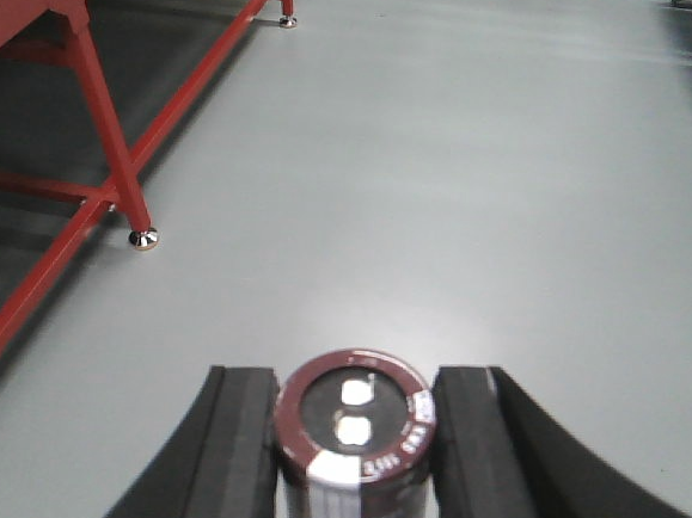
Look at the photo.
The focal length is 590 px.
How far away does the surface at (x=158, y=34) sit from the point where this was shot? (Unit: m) around 2.32 m
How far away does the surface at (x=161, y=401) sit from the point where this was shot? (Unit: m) around 1.30 m
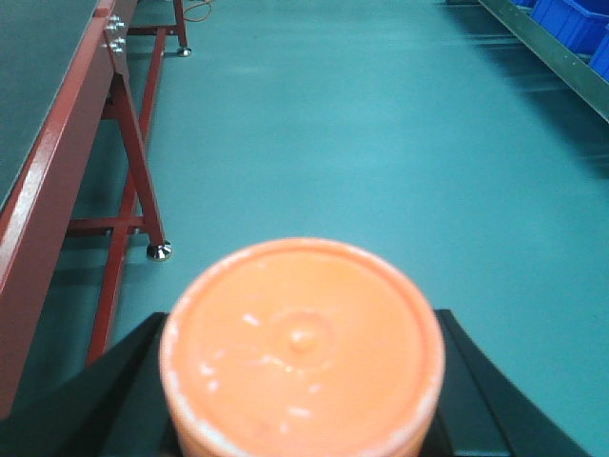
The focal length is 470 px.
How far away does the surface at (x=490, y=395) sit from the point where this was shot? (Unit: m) around 0.09 m
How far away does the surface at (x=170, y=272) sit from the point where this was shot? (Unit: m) around 1.42 m
